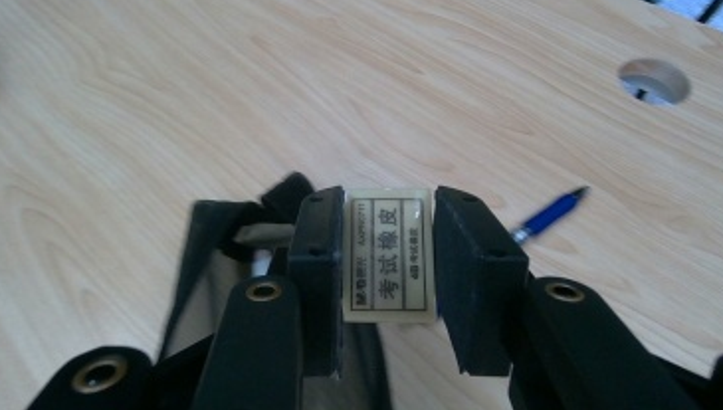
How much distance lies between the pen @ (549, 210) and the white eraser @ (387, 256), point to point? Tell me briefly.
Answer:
That's roughly 0.201 m.
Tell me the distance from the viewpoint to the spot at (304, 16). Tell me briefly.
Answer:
The spot at (304, 16) sits about 0.388 m away.
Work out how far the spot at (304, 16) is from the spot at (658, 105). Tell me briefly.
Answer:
Looks like 0.294 m.
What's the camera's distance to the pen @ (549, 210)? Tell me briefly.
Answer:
It's about 0.270 m away.
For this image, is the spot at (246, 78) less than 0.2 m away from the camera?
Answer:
no
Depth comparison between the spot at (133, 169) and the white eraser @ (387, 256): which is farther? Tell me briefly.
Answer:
The more distant is the spot at (133, 169).
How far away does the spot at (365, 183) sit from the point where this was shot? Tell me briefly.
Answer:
The spot at (365, 183) sits about 0.296 m away.
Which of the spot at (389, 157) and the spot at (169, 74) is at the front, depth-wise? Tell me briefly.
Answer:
Going with the spot at (389, 157).
